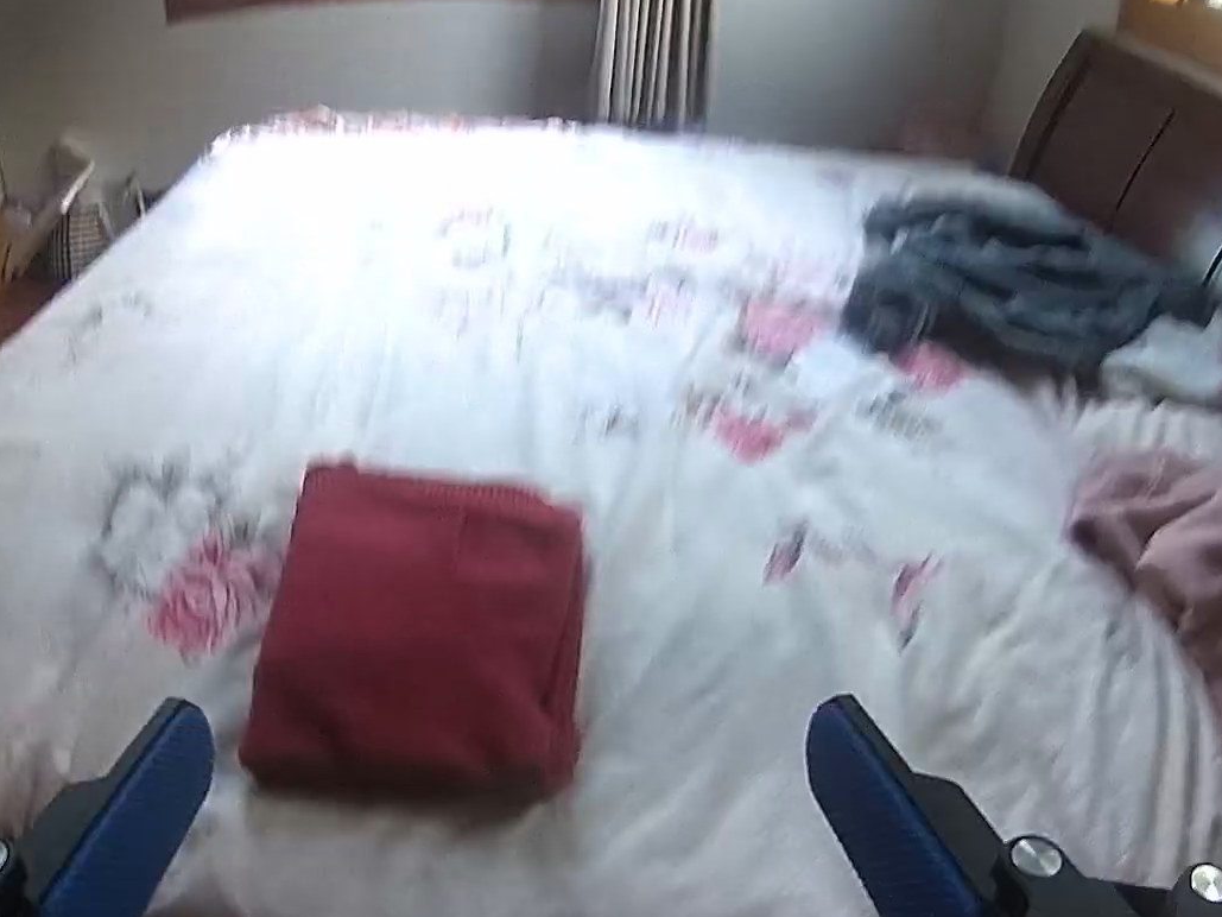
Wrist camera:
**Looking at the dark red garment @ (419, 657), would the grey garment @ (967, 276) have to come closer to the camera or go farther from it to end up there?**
closer

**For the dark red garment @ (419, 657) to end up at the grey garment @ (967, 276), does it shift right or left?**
right

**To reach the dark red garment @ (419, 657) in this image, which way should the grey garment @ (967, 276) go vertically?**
down

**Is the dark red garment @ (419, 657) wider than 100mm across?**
yes

